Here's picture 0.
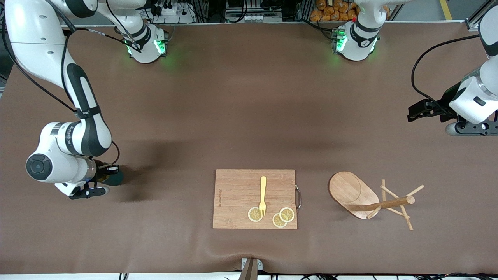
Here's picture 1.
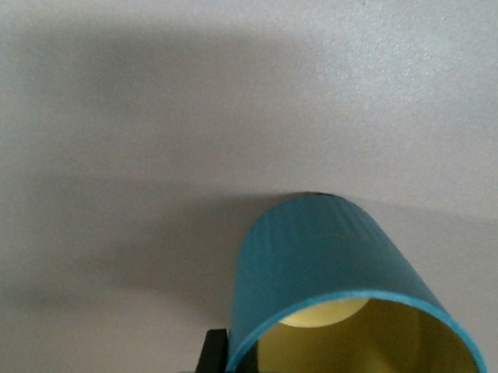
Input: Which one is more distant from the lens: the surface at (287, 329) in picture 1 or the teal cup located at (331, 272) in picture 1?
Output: surface at (287, 329) in picture 1
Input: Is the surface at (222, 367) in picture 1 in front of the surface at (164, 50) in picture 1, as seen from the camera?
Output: yep
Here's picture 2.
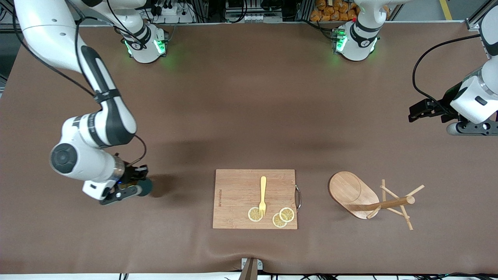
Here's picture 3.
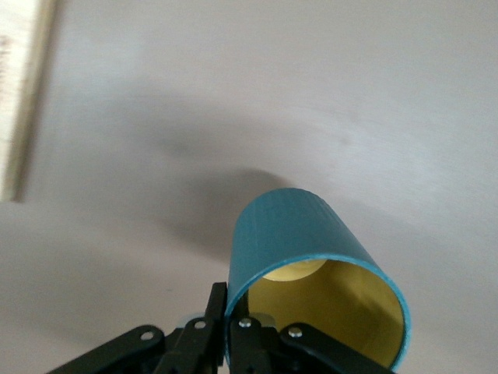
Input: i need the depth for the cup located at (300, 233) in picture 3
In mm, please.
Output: 131
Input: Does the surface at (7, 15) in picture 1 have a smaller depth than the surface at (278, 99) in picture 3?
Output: yep
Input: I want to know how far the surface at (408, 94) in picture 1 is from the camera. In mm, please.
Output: 186
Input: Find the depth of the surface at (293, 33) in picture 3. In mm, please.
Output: 258
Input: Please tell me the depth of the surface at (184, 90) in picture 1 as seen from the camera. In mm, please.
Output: 190
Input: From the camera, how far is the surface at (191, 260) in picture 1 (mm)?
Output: 213
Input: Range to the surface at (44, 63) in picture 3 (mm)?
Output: 281
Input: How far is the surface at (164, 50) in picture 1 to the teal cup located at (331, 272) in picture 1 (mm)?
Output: 119
